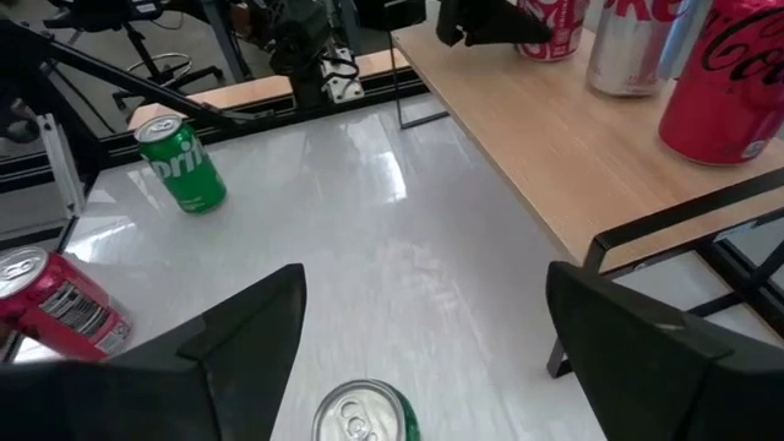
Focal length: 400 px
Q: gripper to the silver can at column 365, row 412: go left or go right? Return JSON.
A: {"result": "left"}
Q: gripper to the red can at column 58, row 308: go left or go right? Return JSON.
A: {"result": "left"}
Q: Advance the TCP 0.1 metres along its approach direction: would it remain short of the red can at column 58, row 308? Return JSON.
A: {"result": true}
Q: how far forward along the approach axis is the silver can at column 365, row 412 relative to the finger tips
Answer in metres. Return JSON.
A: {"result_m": 0.077}
